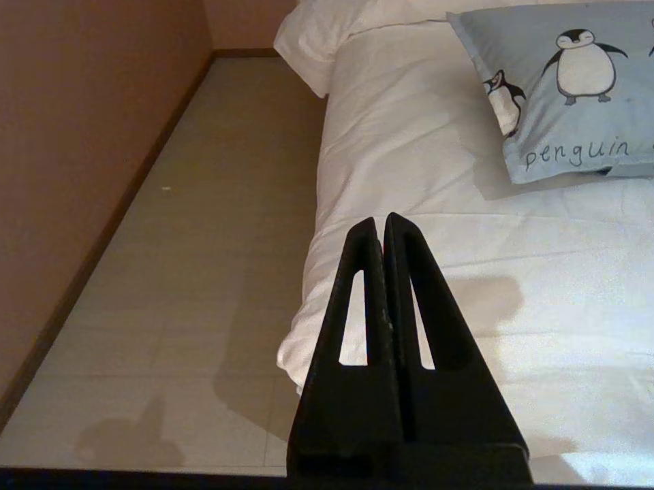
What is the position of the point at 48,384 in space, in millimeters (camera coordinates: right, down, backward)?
(-638, 322, -1025)

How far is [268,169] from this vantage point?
1.557m

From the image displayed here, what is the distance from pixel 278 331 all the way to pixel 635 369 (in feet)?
2.719

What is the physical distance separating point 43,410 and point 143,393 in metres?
0.214

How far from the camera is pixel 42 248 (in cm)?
107.8

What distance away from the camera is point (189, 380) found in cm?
101.2

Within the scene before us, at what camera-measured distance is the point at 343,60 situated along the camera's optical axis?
918 mm

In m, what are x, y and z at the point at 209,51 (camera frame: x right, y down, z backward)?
(-0.592, -0.978, -2.263)

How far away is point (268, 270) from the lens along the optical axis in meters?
1.232

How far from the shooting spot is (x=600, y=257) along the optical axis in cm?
44.0

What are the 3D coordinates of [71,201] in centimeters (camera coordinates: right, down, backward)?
(-67.1, -11.5, -118.1)

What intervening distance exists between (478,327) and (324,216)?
0.228 meters

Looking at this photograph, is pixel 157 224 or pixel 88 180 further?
pixel 157 224

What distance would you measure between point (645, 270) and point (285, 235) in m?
1.001

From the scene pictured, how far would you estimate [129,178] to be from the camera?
4.858ft

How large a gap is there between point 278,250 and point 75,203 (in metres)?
0.554

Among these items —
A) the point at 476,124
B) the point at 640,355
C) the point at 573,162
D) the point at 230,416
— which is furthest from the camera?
the point at 230,416

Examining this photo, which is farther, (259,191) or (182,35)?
(182,35)

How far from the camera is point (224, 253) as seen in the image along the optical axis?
1287 millimetres

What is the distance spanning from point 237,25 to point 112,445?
2.105 meters

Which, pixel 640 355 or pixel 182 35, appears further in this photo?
pixel 182 35

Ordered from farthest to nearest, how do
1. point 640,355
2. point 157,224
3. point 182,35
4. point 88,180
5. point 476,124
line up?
1. point 182,35
2. point 157,224
3. point 88,180
4. point 476,124
5. point 640,355

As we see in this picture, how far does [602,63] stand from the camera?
0.490m
